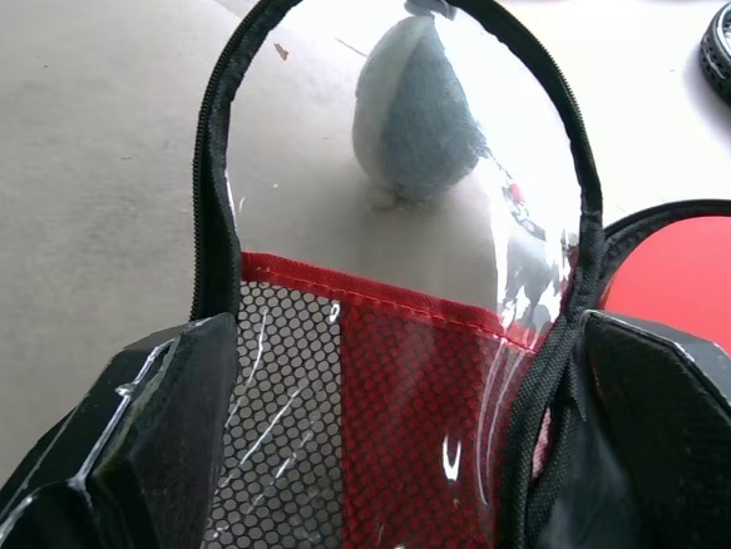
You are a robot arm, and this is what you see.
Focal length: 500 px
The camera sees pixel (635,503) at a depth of 7.9 cm.
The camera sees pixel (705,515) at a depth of 6.5 cm.
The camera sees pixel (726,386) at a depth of 6.6 cm.
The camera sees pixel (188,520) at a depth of 7.0 cm.
